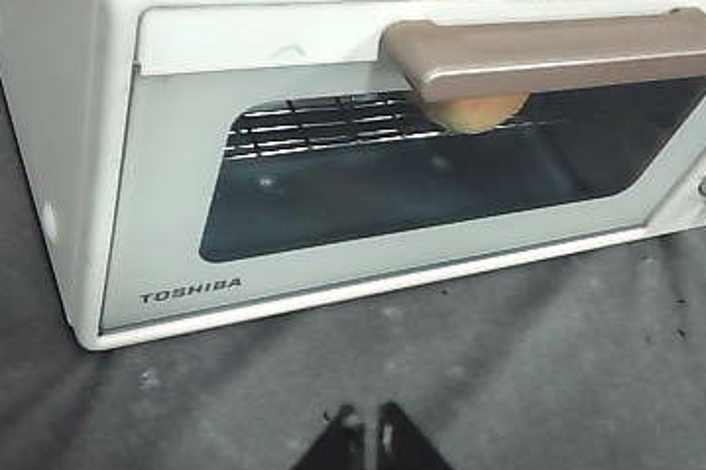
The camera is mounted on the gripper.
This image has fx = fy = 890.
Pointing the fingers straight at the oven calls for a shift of 2.5 cm to the right and 2.7 cm up.
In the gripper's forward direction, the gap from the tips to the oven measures 15.5 cm.
